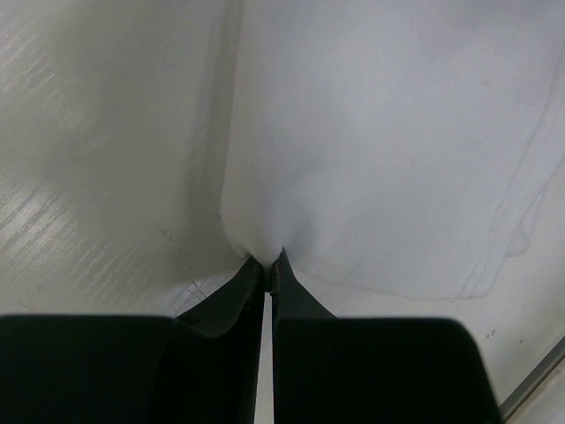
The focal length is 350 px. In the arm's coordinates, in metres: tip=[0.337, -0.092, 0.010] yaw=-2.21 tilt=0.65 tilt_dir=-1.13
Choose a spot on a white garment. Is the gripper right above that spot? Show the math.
White garment: pixel (397, 141)
Spot straight below the gripper: (268, 254)
Offset right in the picture ~ 0.059 m
Offset up in the picture ~ 0.046 m
Picture right, in the arm's axes = (cos(yaw), sin(yaw)) = (cos(-2.21), sin(-2.21)) = (-0.597, -0.803)
Picture up, in the arm's axes = (-sin(yaw), cos(yaw)) = (0.803, -0.597)
Move = offset right * picture right + offset up * picture up = 0.059 * (-0.597, -0.803) + 0.046 * (0.803, -0.597) = (0.002, -0.075) m
New position = tip + move = (0.337, -0.092) + (0.002, -0.075) = (0.339, -0.167) m
Length of the move = sqrt(0.002**2 + (-0.075)**2) = 0.075 m
Lined up (within 0.02 m)? 0.075 >= 0.02, so no
